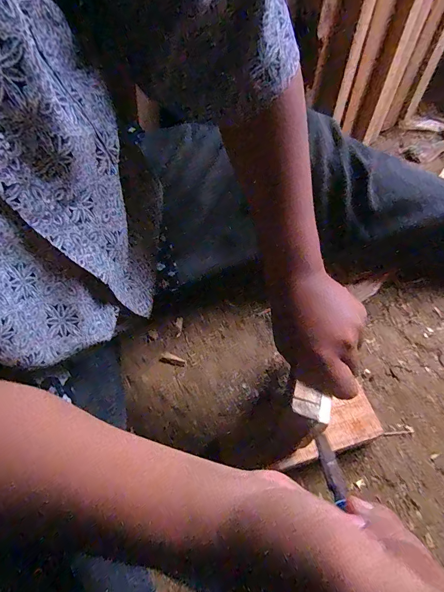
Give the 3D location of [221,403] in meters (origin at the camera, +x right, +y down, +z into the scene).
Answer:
(-0.001, 0.155, 0.478)

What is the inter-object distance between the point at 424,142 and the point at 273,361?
71.9 cm

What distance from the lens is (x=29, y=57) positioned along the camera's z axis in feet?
0.59

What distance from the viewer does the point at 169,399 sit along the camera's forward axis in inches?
19.16

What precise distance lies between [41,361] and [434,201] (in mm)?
550

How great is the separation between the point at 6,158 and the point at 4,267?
75 mm

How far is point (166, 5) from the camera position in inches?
9.19

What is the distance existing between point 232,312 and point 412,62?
71.4cm

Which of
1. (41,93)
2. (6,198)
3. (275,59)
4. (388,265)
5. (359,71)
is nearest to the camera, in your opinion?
(41,93)

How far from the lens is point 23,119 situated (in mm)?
193

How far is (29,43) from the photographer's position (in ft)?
0.58

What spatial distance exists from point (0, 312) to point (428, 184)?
56.6 cm

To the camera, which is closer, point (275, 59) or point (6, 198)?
point (6, 198)

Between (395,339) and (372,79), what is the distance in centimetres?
52.2

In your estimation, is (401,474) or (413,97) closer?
(401,474)

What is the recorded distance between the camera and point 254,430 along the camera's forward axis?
0.45 meters

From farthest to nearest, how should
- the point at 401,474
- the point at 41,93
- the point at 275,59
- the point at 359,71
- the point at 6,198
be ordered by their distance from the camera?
the point at 359,71
the point at 401,474
the point at 275,59
the point at 6,198
the point at 41,93

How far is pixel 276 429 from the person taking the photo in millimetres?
452

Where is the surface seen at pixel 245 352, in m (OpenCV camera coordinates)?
(0.037, 0.089, 0.522)

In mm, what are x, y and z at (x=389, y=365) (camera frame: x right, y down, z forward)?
(251, 104, 497)

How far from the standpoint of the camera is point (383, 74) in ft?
2.18

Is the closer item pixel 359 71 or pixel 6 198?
pixel 6 198

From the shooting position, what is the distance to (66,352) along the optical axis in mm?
295
